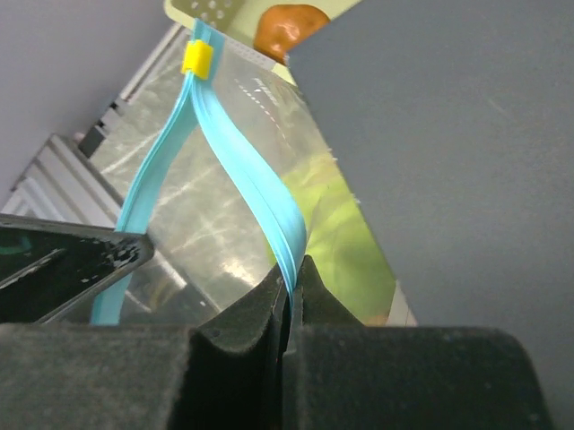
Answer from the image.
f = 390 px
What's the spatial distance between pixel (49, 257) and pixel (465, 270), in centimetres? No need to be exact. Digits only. 17
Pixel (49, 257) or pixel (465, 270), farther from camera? pixel (49, 257)
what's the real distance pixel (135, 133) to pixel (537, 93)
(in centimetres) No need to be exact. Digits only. 47
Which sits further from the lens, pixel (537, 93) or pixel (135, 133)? pixel (135, 133)
